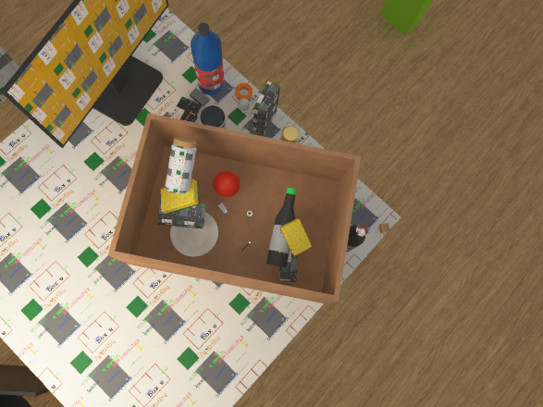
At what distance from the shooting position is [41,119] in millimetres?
1197

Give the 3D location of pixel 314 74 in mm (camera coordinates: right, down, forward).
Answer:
(234, -710, 2567)

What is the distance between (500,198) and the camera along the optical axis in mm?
2461

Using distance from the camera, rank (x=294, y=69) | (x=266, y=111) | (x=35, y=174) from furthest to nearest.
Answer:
(x=294, y=69) → (x=35, y=174) → (x=266, y=111)

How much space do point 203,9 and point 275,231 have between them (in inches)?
69.63

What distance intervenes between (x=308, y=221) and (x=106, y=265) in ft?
2.053

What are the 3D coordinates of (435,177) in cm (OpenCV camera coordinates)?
(86.5, -13.9, 246.8)

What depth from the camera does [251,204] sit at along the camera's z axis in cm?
146.5

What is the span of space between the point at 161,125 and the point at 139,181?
172mm

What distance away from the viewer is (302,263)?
143.1 centimetres

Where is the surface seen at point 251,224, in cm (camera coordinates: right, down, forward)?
(-6.3, 6.5, 145.0)

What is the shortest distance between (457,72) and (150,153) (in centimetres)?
198.0

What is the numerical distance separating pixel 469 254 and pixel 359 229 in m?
1.400

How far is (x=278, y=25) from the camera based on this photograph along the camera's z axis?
2.625m

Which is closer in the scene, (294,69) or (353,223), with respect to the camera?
(353,223)

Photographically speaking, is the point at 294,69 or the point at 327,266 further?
the point at 294,69

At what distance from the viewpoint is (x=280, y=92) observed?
2.531 m

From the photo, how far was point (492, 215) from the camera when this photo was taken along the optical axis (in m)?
2.436

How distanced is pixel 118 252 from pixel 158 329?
11.94 inches

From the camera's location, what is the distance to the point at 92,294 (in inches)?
54.24

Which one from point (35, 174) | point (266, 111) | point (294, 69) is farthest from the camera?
point (294, 69)

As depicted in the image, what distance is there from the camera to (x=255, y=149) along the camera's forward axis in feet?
4.460

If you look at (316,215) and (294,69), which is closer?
(316,215)
